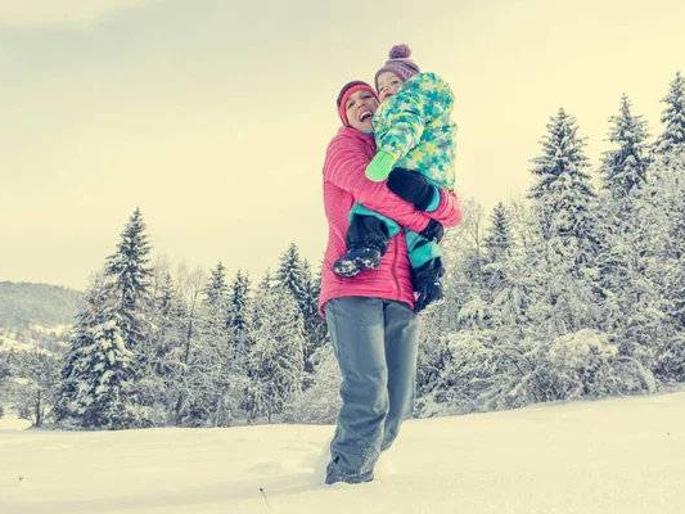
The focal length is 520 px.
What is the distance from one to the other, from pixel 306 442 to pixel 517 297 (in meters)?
13.3

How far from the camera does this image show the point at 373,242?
6.84 ft

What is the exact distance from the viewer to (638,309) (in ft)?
44.9

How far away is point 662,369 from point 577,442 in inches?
574

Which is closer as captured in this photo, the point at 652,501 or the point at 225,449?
the point at 652,501

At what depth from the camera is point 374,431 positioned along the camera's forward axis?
195 centimetres

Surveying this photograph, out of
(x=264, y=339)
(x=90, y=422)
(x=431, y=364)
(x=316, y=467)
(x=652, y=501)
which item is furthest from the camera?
(x=264, y=339)

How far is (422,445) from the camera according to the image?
3.08m

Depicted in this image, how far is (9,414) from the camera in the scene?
63261 millimetres

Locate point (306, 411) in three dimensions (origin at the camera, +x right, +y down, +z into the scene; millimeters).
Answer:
(-1647, 7104, 23793)

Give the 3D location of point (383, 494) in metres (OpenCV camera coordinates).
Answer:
(0.13, 0.75, 1.63)

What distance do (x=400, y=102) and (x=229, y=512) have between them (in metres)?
1.63

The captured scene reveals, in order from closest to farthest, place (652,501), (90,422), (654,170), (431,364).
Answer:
(652,501) < (654,170) < (431,364) < (90,422)

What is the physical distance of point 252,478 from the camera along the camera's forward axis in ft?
7.26

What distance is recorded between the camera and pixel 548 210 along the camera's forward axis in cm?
1691

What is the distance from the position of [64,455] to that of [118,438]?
63.4 inches

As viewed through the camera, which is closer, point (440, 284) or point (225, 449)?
point (440, 284)

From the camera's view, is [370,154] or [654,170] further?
[654,170]

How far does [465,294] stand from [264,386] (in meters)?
15.3

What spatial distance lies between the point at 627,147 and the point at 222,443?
22.9 metres

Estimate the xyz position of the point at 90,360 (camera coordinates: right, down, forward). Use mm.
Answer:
(-11746, 4823, 24248)

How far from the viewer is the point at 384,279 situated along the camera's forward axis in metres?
2.16

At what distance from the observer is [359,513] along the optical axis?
1408 millimetres
